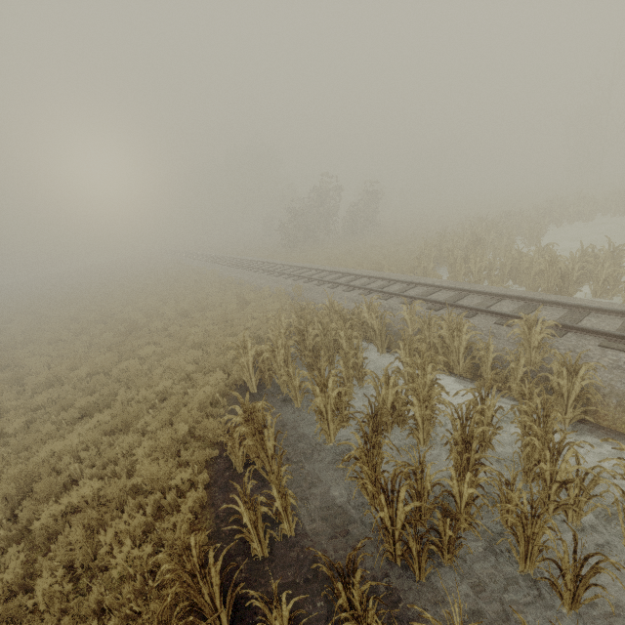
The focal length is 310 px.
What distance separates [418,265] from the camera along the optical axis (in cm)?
1686

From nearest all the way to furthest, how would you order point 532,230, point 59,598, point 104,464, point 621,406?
1. point 59,598
2. point 621,406
3. point 104,464
4. point 532,230

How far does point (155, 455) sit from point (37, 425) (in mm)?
5104

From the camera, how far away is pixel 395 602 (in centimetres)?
419

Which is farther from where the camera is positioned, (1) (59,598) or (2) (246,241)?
(2) (246,241)

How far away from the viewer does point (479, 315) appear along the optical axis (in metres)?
10.2

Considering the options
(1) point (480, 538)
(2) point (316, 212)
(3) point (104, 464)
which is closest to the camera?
(1) point (480, 538)

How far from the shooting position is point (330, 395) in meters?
6.46

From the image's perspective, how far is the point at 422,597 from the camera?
13.8ft

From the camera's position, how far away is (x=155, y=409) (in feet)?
29.9

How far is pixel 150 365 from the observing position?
475 inches

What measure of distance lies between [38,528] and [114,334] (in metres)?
12.7

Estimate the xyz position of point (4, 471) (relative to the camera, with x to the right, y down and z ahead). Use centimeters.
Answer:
(-695, 358, 705)

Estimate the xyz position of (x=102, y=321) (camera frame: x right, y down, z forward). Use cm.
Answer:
(-1305, 58, 1938)

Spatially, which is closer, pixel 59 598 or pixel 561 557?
pixel 561 557

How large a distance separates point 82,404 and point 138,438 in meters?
3.07

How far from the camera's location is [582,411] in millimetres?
6512

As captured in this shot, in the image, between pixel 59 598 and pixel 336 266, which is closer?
pixel 59 598

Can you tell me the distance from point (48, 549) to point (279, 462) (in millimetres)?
4472

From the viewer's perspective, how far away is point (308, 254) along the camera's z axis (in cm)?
2898

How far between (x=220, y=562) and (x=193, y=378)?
734 cm

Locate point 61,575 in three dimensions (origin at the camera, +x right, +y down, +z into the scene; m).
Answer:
(-3.89, 4.07, 4.83)
